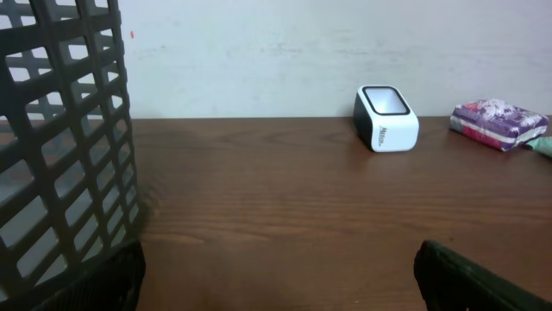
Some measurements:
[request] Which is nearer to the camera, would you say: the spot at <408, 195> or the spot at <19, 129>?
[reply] The spot at <19, 129>
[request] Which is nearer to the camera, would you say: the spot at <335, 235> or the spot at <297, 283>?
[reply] The spot at <297, 283>
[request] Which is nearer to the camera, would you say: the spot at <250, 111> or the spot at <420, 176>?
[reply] The spot at <420, 176>
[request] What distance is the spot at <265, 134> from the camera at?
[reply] 556 millimetres
